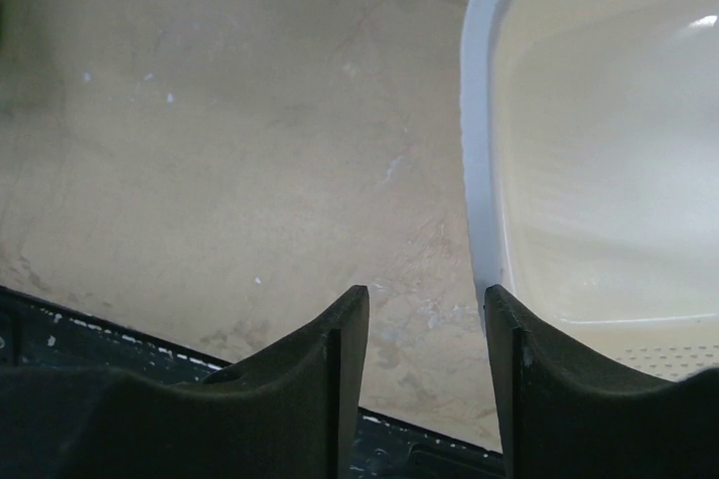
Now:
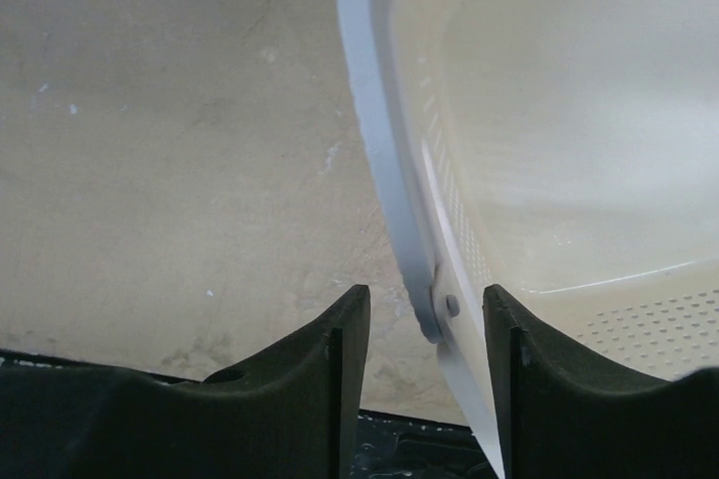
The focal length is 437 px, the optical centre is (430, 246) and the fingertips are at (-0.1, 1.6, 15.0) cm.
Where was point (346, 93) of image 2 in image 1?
[416, 112]
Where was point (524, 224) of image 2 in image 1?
[561, 253]
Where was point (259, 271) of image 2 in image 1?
[306, 266]
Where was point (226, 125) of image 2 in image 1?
[301, 128]
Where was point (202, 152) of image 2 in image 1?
[275, 150]
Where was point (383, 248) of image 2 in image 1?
[426, 259]
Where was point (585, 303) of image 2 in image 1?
[614, 338]
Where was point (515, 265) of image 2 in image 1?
[550, 291]
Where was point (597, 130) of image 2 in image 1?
[642, 169]
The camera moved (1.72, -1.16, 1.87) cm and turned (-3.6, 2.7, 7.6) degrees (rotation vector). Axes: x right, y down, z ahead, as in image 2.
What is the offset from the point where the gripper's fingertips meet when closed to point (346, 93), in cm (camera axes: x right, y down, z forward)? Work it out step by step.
Same point in image 1: (416, 112)
Lens distortion: small
Without the rotation = (416, 112) rotated by (3.6, -2.7, -7.6) degrees = (375, 85)
Shift in x = 375 − 346 = 29 px
Pixels from centre = 375 − 430 = -55 px
Depth = (focal length × move right − pixels from centre × move ahead) / shift = (437 × 1.72 − (-55) × 1.87) / 29 = (751.64 − (-102.85)) / 29 = 854.49 / 29 = 29.5 cm
Right of the camera = (x − centre x) × depth / focal length = (346 − 430) × 29.5 / 437 = -5.7 cm
Down from the camera = (y − centre y) × depth / focal length = (93 − 246) × 29.5 / 437 = -10.3 cm
From the fingertips = (right, down, depth) − fingertips = (-5.7, -10.3, 29.5) − (-0.1, 1.6, 15.0) = (-5.6, -11.9, 14.5) cm
Between the fingers? no
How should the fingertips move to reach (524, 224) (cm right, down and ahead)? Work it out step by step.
Same point in image 1: (561, 253)
Lens distortion: small, but the shift is too small to rely on once the turn is undone
Depth ≈ 33.3 cm
Right of the camera = (x − centre x) × depth / focal length = (524 − 430) × 33.3 / 437 = 7.2 cm
Down from the camera = (y − centre y) × depth / focal length = (224 − 246) × 33.3 / 437 = -1.7 cm
From the fingertips = (right, down, depth) − fingertips = (7.2, -1.7, 33.3) − (-0.1, 1.6, 15.0) = (7.3, -3.3, 18.3) cm
Between the fingers? no
